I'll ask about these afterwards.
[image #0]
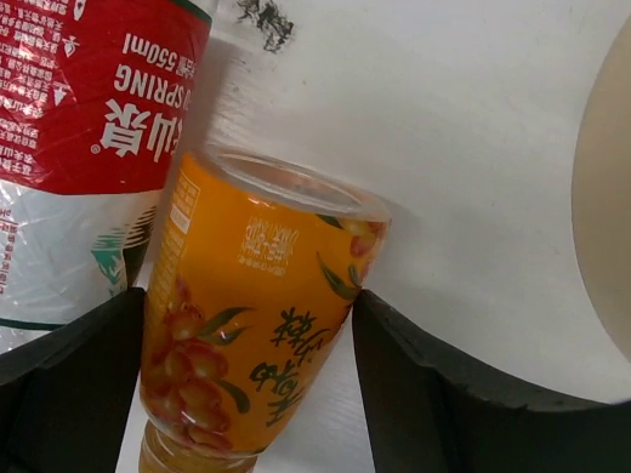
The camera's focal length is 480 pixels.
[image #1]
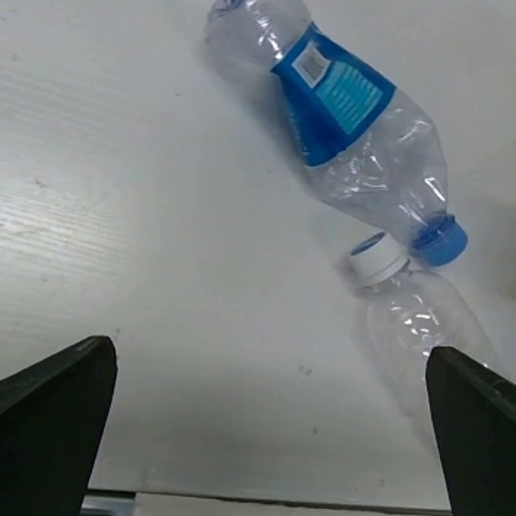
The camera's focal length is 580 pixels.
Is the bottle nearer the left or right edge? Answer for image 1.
Right
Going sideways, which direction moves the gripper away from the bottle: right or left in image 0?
Right
